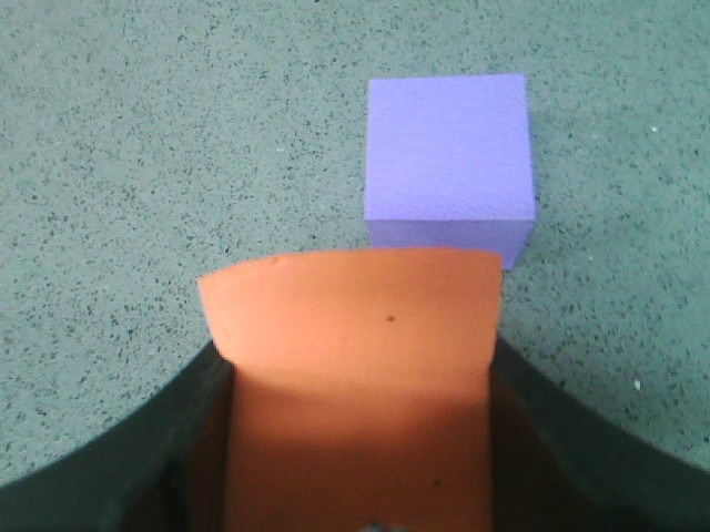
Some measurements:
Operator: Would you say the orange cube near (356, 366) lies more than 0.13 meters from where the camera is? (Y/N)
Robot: N.
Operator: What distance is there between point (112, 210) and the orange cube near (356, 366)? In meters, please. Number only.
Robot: 0.225
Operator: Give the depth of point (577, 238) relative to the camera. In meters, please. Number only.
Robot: 0.245
